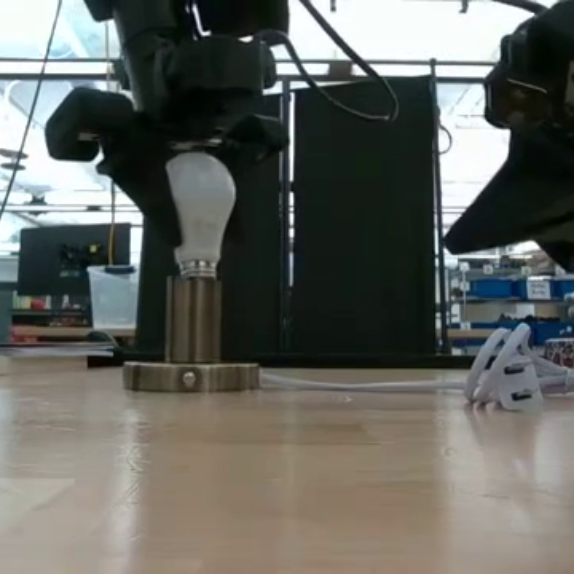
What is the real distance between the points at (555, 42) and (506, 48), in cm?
9.0
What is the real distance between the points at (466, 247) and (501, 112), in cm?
11.0
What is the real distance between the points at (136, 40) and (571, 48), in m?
0.29
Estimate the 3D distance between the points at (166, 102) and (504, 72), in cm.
22.0
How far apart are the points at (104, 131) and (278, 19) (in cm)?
16.6
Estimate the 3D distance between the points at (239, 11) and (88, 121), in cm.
15.8
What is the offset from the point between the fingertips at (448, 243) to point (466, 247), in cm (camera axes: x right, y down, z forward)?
0.9, 0.3, -0.3
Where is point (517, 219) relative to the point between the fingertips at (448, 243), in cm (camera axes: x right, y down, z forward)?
3.0, -1.1, -2.3
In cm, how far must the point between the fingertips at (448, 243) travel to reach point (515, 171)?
5.4
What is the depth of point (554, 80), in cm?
30.4
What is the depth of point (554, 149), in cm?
27.2
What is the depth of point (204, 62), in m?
0.33
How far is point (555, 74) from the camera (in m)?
0.30
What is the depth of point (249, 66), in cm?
34.6
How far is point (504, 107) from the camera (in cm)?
34.4
